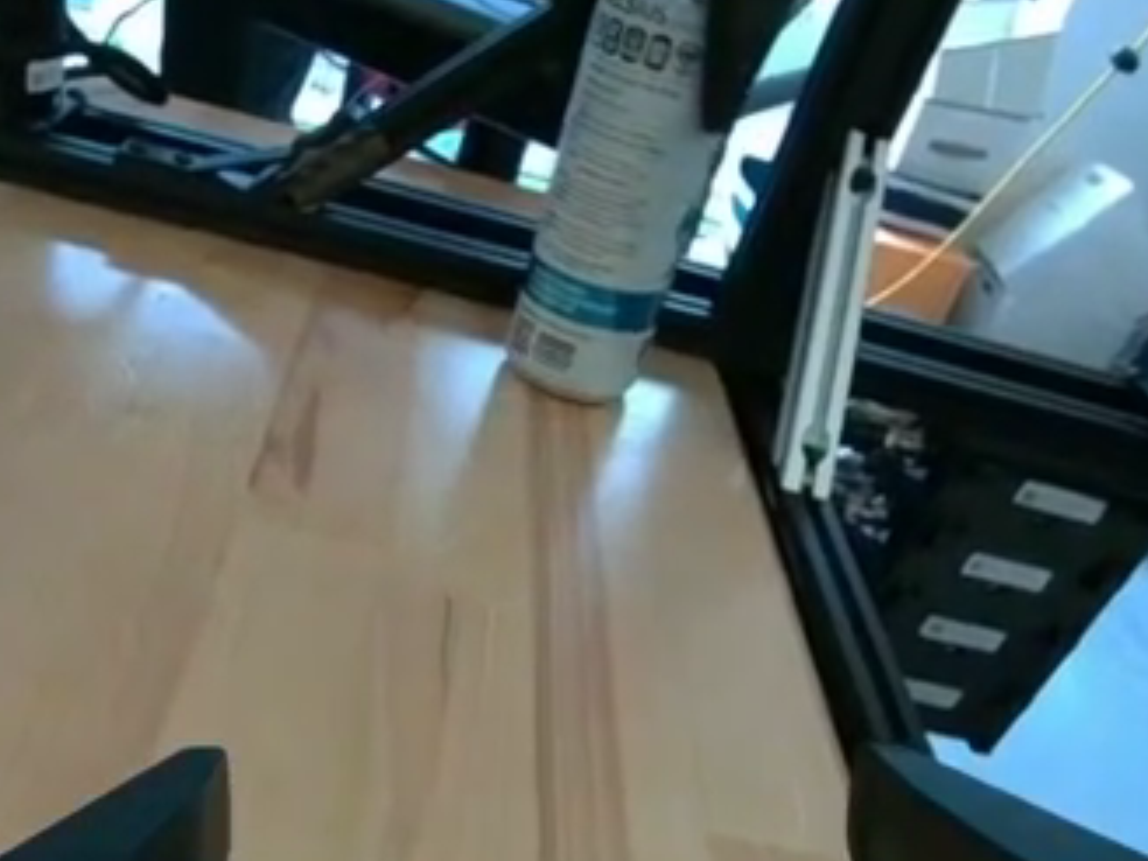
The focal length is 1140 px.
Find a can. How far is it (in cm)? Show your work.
Pixel: (638, 152)
Edges: (557, 161), (706, 199)
Span in the image = sqrt((706 - 557)^2 + (199 - 161)^2) = 154 px
Real span ≈ 5.7 cm
Distance = focal length * real span / span in the image = 1140 * 5.7 / 154 = 42.2 cm
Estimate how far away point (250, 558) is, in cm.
33.6
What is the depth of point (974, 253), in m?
2.830
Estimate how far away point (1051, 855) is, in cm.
7.9
